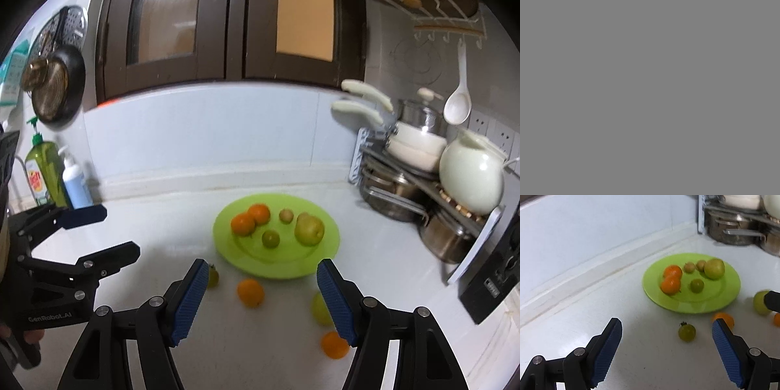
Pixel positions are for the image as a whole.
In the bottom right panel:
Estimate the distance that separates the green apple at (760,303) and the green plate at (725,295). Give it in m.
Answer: 0.074 m
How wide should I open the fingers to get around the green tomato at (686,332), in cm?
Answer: 2.9 cm
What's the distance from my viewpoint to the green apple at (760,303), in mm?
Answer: 251 mm
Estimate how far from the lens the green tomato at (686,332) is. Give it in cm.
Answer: 22.9 cm
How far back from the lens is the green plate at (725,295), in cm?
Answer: 30.0 cm
